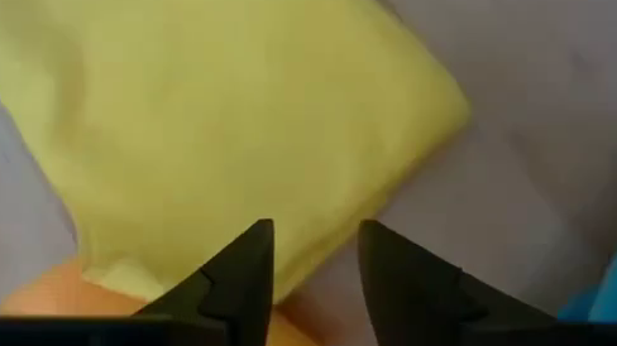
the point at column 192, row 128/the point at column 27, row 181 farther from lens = the point at column 27, row 181
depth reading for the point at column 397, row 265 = 3.1 inches
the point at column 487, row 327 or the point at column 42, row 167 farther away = the point at column 42, row 167
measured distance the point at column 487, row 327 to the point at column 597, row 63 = 3.5 inches
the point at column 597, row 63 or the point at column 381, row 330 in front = the point at column 381, row 330
